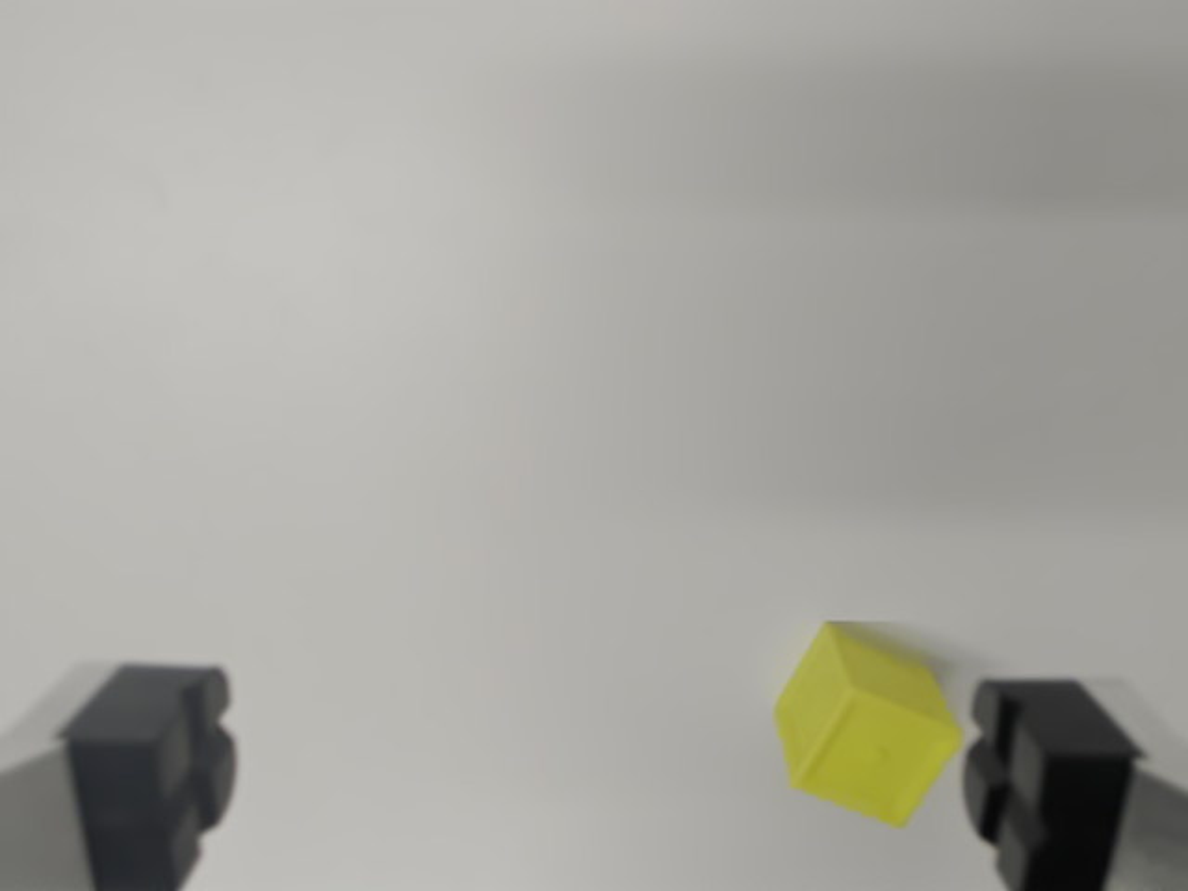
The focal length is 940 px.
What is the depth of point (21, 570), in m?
0.44
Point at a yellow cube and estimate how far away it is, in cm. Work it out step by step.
Location: (865, 724)
Opposite edges: (791, 678), (942, 768)
Span in the image = sqrt((942 - 791)^2 + (768 - 678)^2) = 176 px
Real span: about 7.4 cm
Depth = focal length * real span / span in the image = 940 * 7.4 / 176 = 39.5 cm
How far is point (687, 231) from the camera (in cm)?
38.4
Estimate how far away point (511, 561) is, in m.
0.43
